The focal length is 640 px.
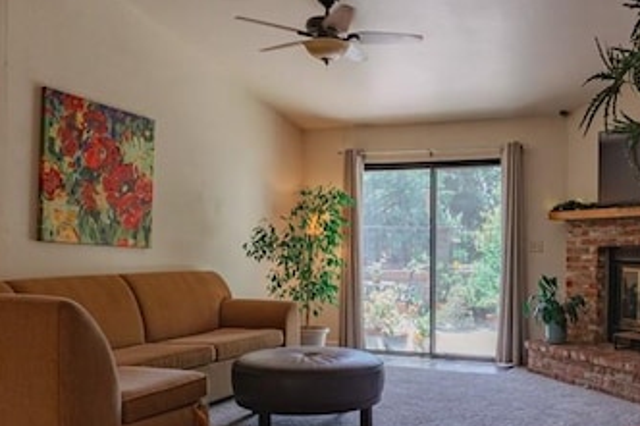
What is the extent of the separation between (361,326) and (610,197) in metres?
2.86

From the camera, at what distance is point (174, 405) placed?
3.20 metres

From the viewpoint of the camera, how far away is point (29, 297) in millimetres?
2709

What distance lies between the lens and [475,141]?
653 cm

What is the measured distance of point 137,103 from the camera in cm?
526

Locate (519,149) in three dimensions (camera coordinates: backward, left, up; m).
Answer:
(-6.19, -1.98, 0.63)

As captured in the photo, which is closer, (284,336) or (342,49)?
(342,49)

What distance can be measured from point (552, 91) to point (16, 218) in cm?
430

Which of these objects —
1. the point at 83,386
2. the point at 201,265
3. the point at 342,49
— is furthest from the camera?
the point at 201,265

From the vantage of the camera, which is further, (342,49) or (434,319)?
(434,319)

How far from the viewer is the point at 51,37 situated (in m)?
4.57

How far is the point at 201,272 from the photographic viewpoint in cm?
559

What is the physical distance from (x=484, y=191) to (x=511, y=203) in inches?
16.5

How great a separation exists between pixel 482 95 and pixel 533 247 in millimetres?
1590

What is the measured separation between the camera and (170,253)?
5.59 meters

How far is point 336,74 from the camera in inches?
228

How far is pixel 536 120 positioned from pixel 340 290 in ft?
8.84

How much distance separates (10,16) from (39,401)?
264cm

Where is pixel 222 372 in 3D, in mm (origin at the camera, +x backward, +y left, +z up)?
(-4547, 654, -1116)

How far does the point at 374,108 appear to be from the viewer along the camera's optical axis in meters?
6.51

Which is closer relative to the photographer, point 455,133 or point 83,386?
point 83,386

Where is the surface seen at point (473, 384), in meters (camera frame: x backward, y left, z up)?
(-5.09, -1.26, -1.41)

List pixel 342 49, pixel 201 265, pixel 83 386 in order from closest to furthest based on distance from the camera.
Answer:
1. pixel 83 386
2. pixel 342 49
3. pixel 201 265
